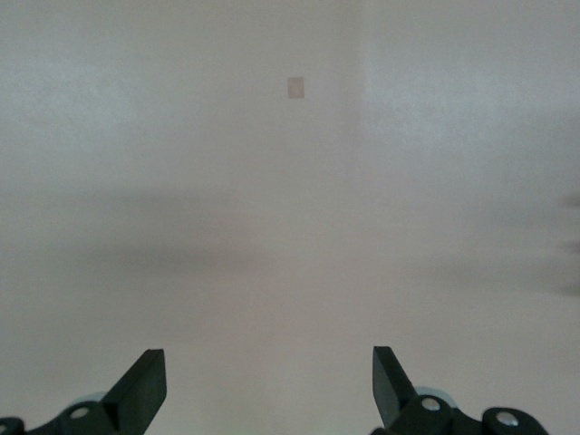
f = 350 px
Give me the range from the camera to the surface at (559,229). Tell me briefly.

The camera sees the surface at (559,229) at a depth of 0.554 metres.

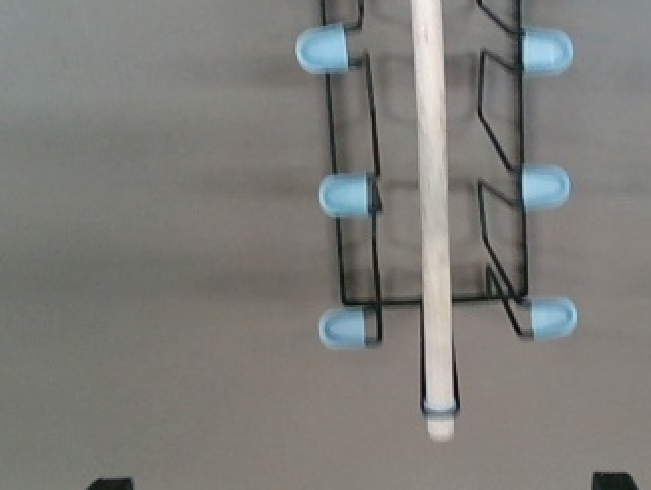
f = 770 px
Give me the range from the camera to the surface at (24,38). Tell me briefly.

The camera sees the surface at (24,38) at a depth of 0.532 metres.

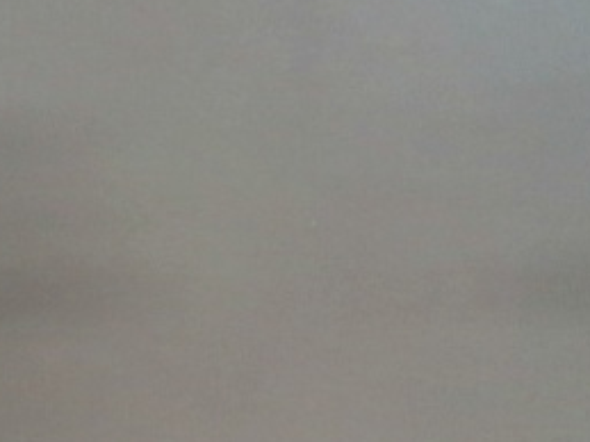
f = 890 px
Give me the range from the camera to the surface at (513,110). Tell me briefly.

The camera sees the surface at (513,110) at a depth of 0.554 metres.

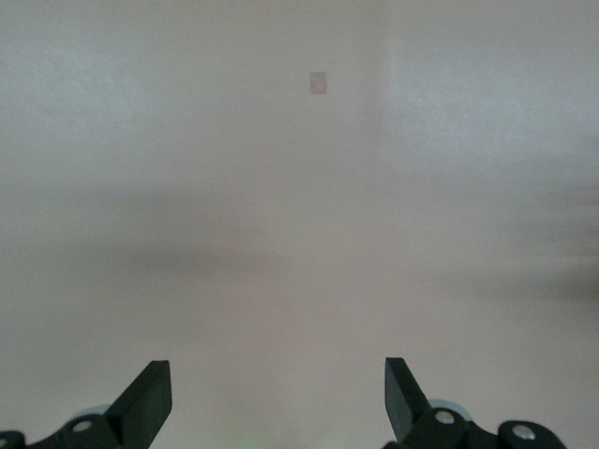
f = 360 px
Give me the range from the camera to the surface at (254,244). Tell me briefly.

The camera sees the surface at (254,244) at a depth of 0.562 metres.

